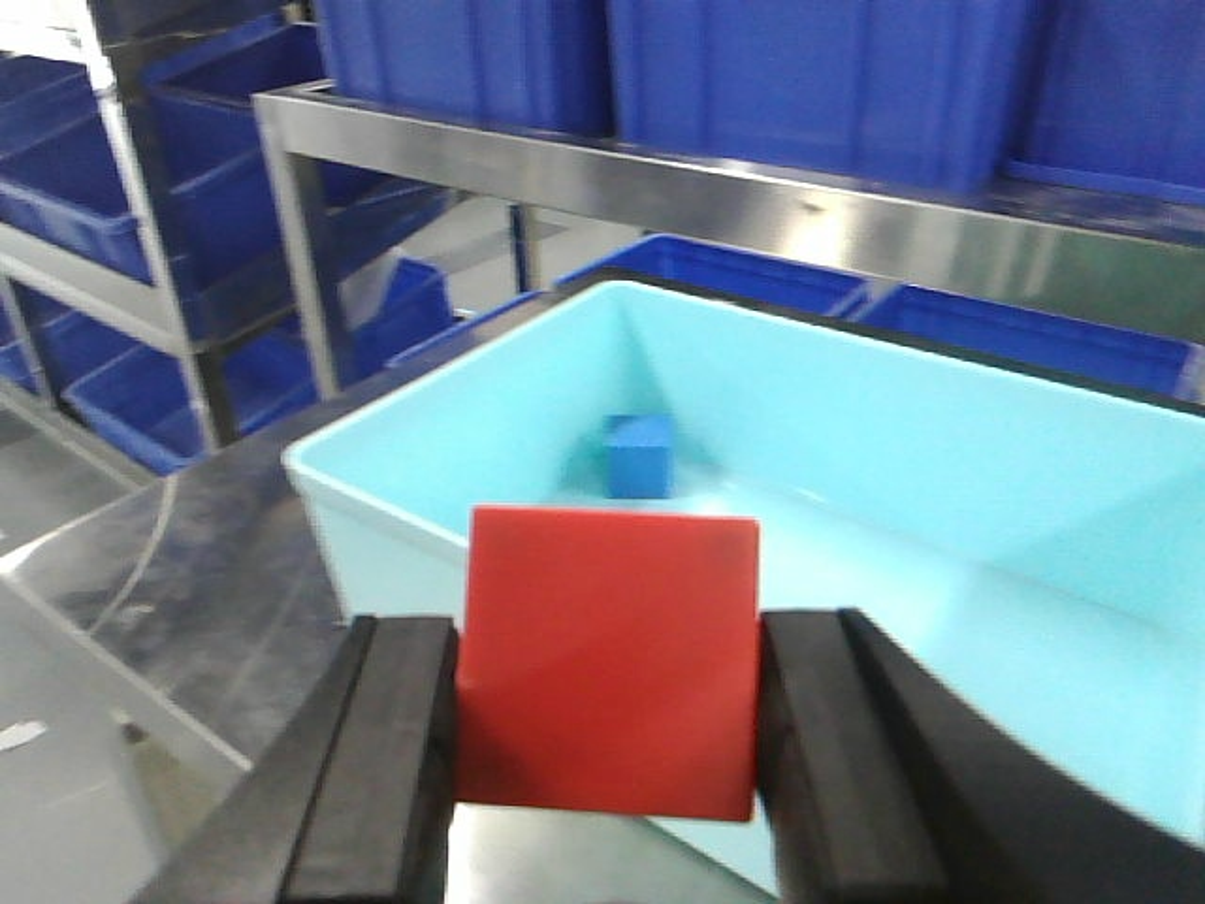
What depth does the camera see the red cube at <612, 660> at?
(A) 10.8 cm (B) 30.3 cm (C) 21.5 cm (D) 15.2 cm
A
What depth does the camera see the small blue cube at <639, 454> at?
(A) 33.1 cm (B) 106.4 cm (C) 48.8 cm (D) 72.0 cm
C
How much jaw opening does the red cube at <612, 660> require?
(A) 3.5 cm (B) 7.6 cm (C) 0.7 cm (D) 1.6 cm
A
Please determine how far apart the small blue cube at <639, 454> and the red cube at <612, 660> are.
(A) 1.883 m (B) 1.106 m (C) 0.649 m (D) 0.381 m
D
